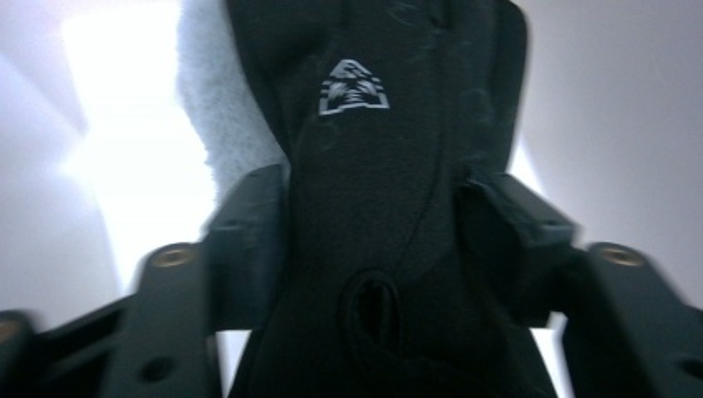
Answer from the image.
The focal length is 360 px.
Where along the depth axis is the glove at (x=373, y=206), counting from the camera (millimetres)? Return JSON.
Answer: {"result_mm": 89}
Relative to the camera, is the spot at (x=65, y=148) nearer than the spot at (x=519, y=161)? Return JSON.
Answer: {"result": true}
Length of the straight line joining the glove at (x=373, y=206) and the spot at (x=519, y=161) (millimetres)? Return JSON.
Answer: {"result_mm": 133}
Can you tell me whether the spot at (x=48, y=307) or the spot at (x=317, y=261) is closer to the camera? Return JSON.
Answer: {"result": "spot at (x=317, y=261)"}
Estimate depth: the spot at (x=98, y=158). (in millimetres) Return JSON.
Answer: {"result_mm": 163}
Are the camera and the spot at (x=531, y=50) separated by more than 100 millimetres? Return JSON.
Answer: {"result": true}
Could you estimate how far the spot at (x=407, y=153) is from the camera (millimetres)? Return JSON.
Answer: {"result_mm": 95}
